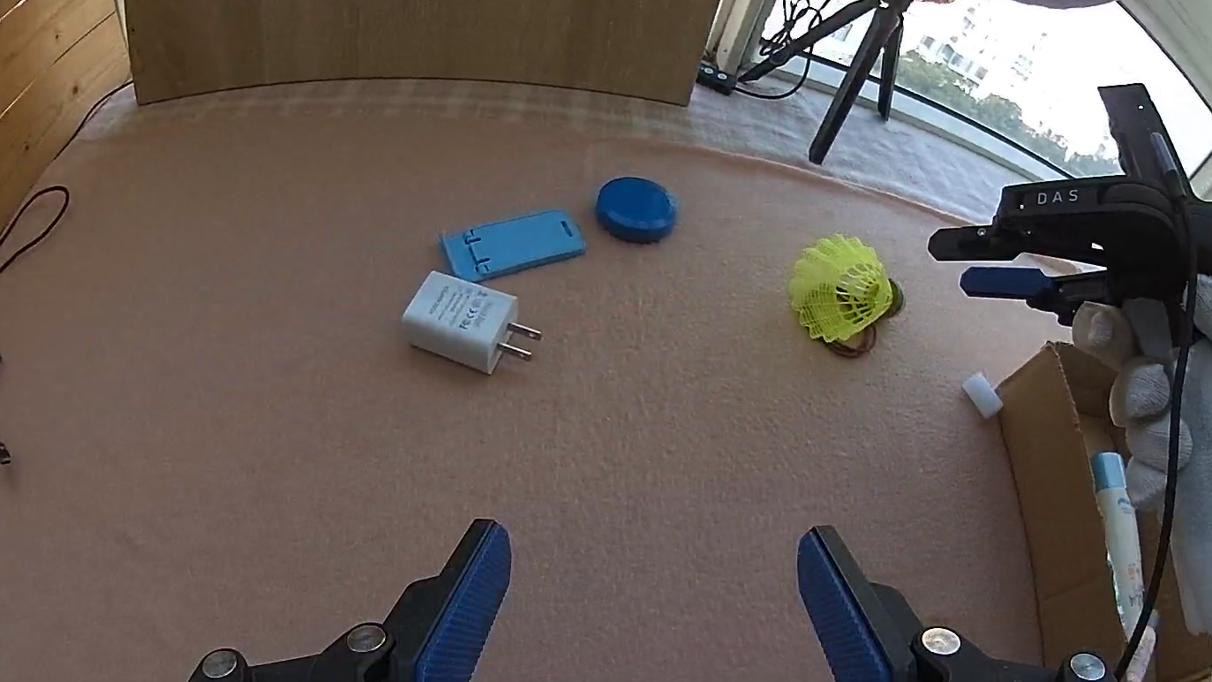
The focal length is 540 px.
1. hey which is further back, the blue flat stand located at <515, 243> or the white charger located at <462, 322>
The blue flat stand
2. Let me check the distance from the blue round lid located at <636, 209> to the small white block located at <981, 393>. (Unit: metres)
0.251m
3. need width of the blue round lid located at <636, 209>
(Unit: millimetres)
49mm
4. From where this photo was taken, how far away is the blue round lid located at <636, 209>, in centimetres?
31.1cm
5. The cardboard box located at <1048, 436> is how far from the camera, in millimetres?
265mm
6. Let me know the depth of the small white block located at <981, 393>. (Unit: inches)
12.2in
